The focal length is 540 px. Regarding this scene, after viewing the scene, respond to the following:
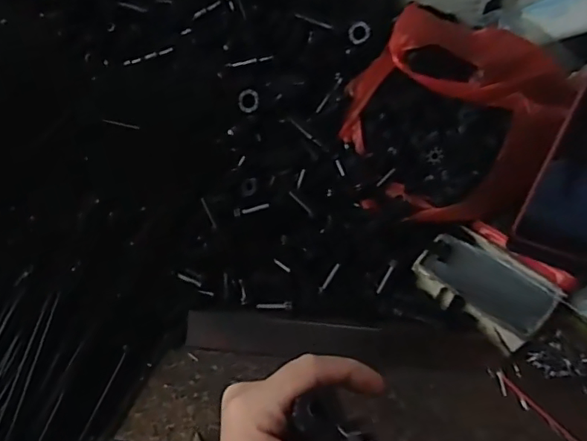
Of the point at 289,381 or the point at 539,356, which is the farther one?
the point at 539,356

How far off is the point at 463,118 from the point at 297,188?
0.657 feet

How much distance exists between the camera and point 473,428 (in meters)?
0.511

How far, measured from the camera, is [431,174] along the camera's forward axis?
0.630 m

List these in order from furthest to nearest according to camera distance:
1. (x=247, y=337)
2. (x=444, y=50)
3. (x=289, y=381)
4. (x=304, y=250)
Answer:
(x=444, y=50) > (x=304, y=250) > (x=247, y=337) > (x=289, y=381)

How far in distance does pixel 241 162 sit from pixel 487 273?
0.286m

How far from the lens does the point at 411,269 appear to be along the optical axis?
0.586m

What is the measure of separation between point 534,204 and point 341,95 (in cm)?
23.6

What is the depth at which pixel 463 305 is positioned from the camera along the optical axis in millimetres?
568

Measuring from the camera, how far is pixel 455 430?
50.6 centimetres

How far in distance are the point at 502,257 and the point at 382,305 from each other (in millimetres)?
141

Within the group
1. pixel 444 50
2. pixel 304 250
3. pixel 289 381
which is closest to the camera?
pixel 289 381

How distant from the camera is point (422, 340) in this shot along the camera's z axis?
55.3cm

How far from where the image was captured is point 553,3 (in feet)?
2.700

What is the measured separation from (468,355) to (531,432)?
0.279 ft

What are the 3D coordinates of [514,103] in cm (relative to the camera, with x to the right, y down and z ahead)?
(22.2, -11.6, 61.0)

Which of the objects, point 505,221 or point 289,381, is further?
point 505,221

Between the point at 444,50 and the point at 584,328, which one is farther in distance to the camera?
the point at 444,50

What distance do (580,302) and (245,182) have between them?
0.371 m

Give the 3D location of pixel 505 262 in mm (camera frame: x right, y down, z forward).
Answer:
(217, 48, 600)

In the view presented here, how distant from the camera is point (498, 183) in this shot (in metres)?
0.614

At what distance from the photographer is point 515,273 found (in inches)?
23.43

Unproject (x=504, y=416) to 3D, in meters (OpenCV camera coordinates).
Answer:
(0.194, 0.186, 0.523)
